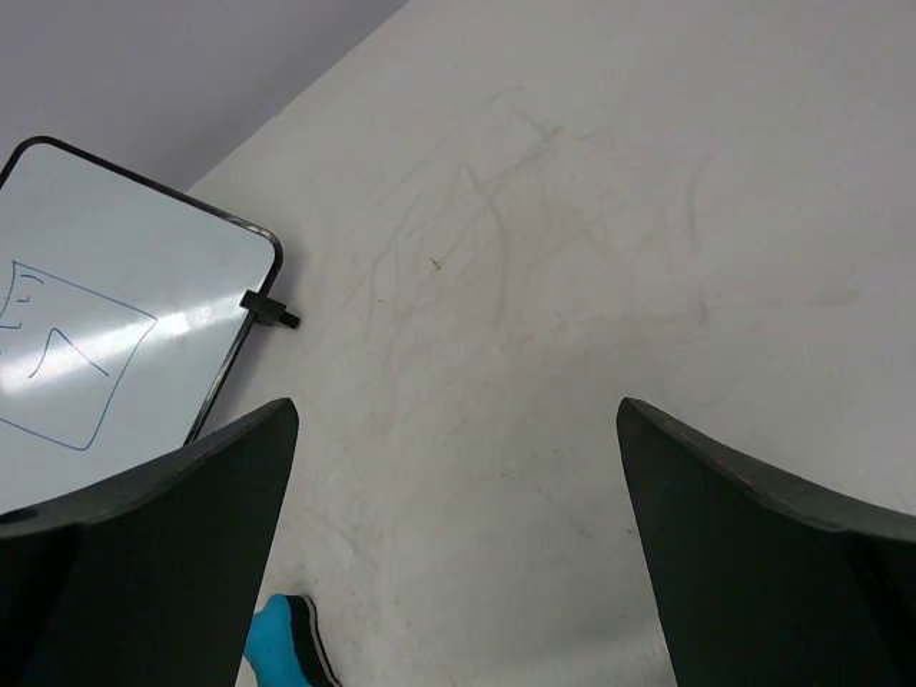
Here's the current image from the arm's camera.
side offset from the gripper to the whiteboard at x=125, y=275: 24.1 centimetres left
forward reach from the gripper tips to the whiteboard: 21.6 centimetres
